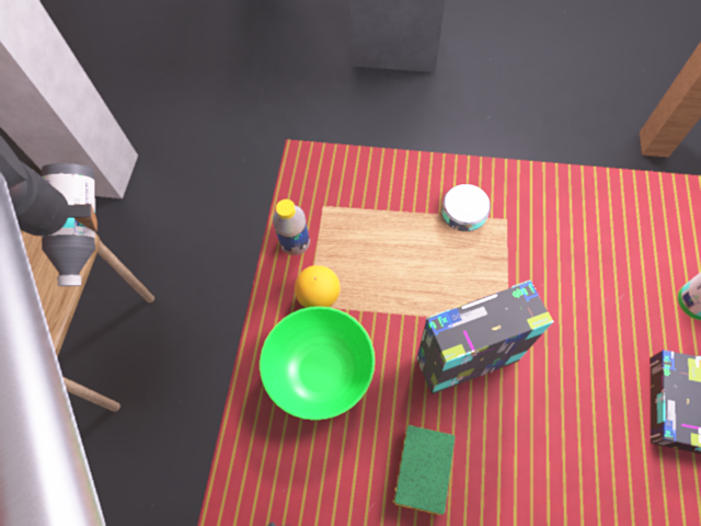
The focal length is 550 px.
Prompt: What's the depth to the box seen at (481, 336)? Measure in inches. Answer in JSON.
Response: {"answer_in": 28.4}

Prompt: Along the viewing direction, how far away is pixel (451, 191)? Measure in inches. Answer in JSON.
Response: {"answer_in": 39.7}

Prompt: I want to know how far the bowl seen at (317, 363) is from the bottle seen at (290, 228). Measure in inches. Answer in JSON.
Response: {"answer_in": 9.0}

Prompt: From the camera's point of view, is the bottle seen at (290, 228) or pixel (485, 331) farther away? Answer in JSON.
Response: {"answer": "bottle seen at (290, 228)"}

Prompt: Answer this for the image: pixel (310, 487) closer to the camera than the can seen at (466, 208)? Answer in JSON.
Response: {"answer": true}

Prompt: How long would a straight line from pixel (485, 331) to pixel (343, 353) be? Measure in inches. Answer in JSON.
Response: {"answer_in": 10.8}

